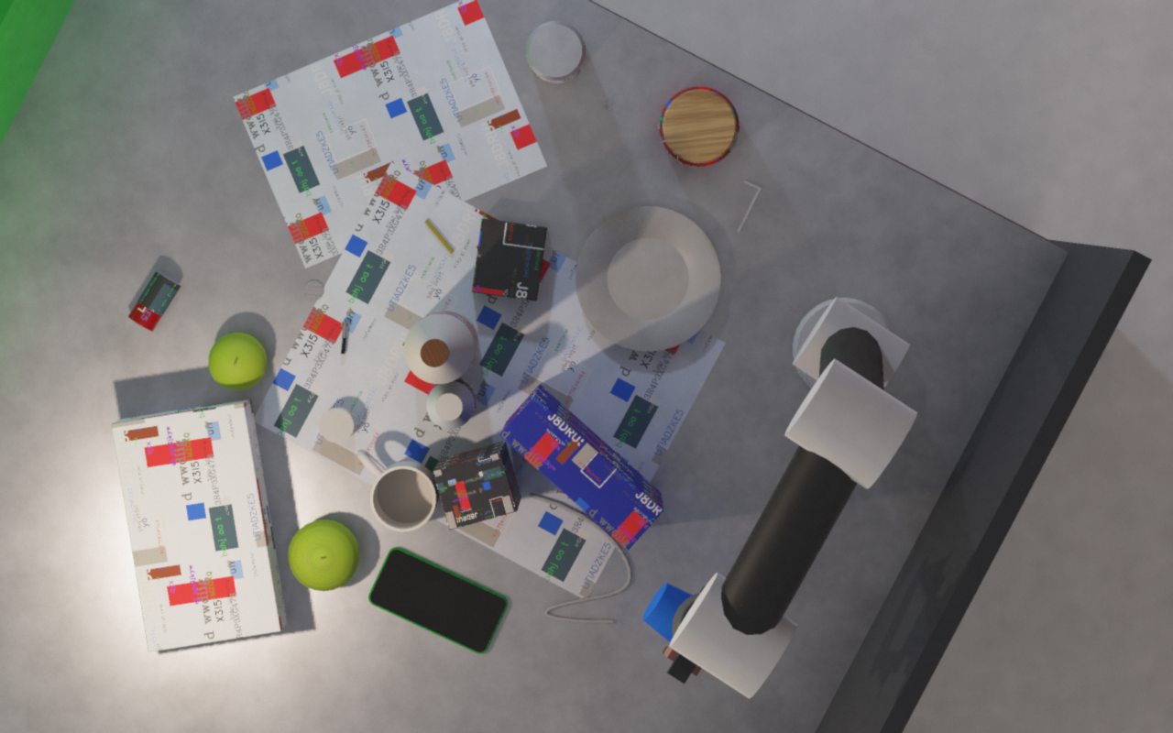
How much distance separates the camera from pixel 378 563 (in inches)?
196.55

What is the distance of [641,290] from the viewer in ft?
16.32

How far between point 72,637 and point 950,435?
1022 mm

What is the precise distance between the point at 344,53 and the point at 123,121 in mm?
261

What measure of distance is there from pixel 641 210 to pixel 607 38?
0.649ft

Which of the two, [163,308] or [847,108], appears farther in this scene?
[847,108]

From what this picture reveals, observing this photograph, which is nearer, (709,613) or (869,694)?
(709,613)

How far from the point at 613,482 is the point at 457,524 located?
0.19 metres

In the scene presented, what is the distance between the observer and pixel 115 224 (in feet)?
16.33

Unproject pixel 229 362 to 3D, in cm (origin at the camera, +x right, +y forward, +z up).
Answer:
(-39.9, 492.4, 0.5)

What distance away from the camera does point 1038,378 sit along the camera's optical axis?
462.3 centimetres

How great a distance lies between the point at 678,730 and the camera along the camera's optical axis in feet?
16.40

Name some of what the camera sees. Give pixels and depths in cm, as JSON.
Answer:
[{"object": "phone", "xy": [438, 600], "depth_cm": 498.5}, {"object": "box", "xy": [509, 259], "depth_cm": 494.8}]

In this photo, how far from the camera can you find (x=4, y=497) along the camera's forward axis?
4.99 metres

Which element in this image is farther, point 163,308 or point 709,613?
point 163,308

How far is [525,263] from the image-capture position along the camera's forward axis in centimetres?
494.8

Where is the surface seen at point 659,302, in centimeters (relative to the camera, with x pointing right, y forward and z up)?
(8.2, 497.3, 7.2)

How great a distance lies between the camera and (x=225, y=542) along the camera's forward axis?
4.89m
